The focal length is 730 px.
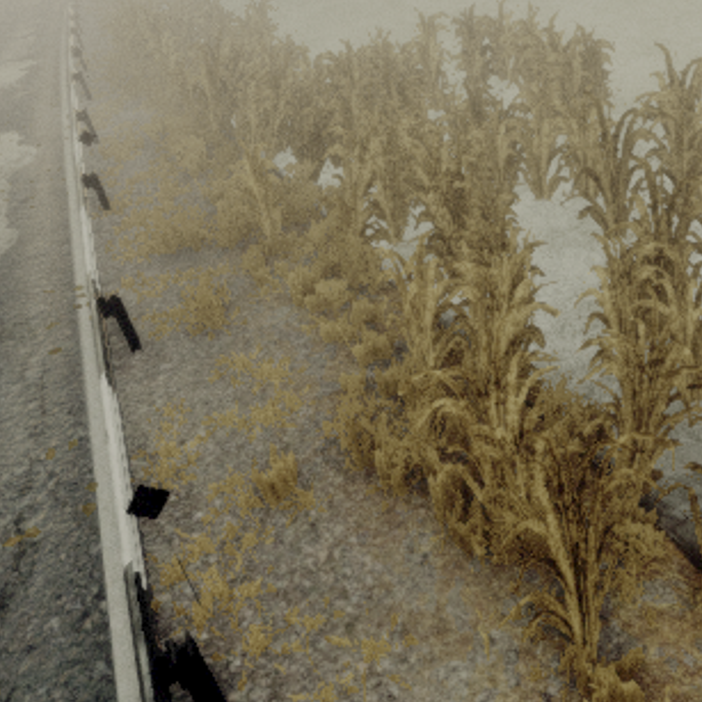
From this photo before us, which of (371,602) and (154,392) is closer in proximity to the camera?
(371,602)

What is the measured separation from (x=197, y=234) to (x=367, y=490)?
6.23 m

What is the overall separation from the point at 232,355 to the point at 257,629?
366 centimetres

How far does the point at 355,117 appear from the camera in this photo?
39.4 ft

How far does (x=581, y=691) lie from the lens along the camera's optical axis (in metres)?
5.08

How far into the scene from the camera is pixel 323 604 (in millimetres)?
6015

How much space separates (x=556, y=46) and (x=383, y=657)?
9893 millimetres

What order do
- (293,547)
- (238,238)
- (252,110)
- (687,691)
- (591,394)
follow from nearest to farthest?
(687,691) → (293,547) → (591,394) → (238,238) → (252,110)

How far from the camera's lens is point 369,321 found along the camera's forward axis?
8.75 metres

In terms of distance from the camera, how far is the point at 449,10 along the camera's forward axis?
867 inches

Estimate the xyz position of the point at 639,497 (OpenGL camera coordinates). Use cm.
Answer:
(222, -107, -606)

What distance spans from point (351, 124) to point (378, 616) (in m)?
8.54

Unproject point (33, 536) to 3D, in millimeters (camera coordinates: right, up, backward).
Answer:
(-2892, -1613, -6975)

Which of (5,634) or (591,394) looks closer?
(5,634)

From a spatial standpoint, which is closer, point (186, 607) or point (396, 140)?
point (186, 607)

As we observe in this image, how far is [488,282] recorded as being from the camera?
6523mm

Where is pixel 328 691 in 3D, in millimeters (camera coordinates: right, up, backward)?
(-168, -2223, -5459)

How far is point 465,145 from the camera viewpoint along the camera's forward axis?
34.7 ft

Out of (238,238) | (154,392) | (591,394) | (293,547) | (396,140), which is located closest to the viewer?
(293,547)

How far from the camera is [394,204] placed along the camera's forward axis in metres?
10.1

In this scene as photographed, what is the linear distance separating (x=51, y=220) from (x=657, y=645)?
11820mm

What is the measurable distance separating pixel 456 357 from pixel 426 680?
331cm
